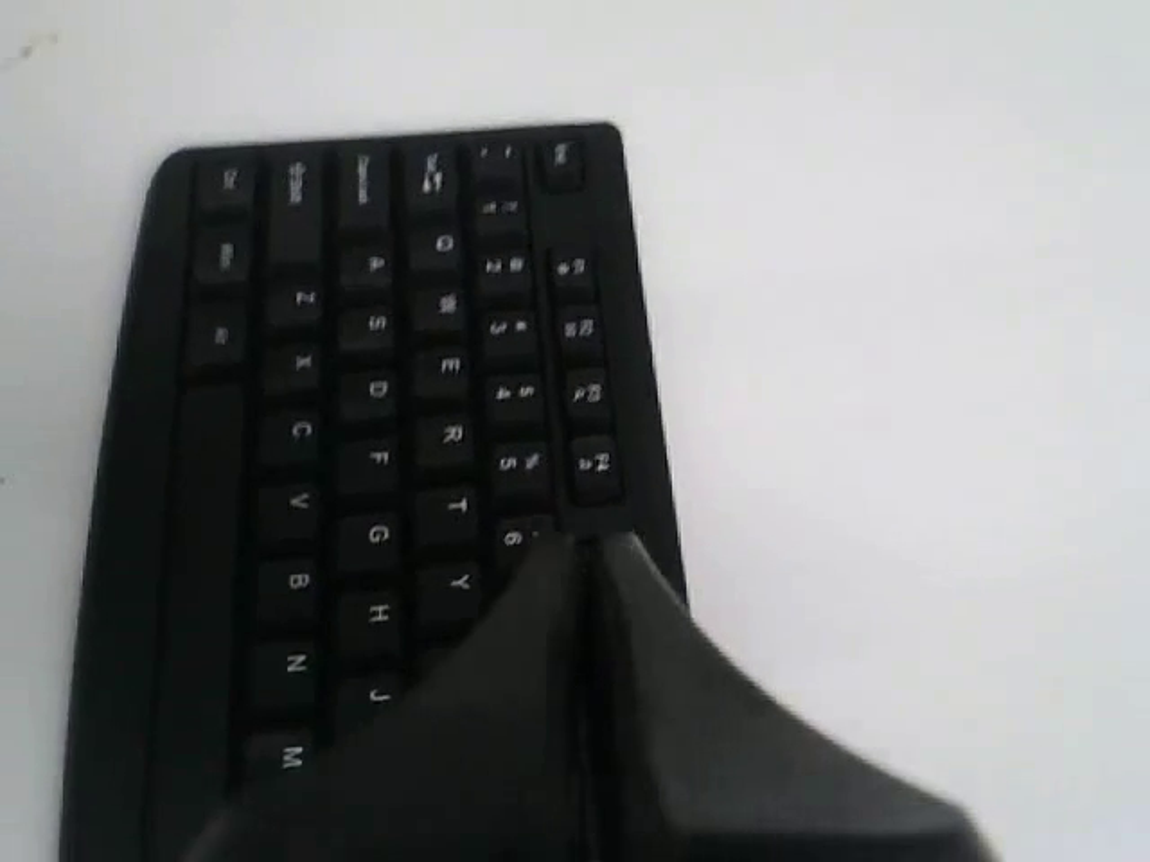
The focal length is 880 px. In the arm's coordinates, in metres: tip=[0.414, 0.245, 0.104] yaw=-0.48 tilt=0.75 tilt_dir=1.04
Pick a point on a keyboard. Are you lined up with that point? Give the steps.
Keyboard: at (385, 376)
Going straight down, the gripper lands at: (549, 698)
Error right in the image ≈ -0.046 m
Error up in the image ≈ 0.078 m
Image right, in the arm's axes = (cos(yaw), sin(yaw)) = (cos(-0.48), sin(-0.48)) = (0.887, -0.462)
Image up, in the arm's axes = (-sin(yaw), cos(yaw)) = (0.462, 0.887)
Move = error right * image right + error up * image up = -0.046 * (0.887, -0.462) + 0.078 * (0.462, 0.887) = (-0.005, 0.090) m
New position = tip + move = (0.414, 0.245) + (-0.005, 0.090) = (0.409, 0.335) m
Distance to move = sqrt((-0.005)^2 + 0.090^2) = 0.090 m
Lined up (within 0.02 m)? 0.090 >= 0.02, so no
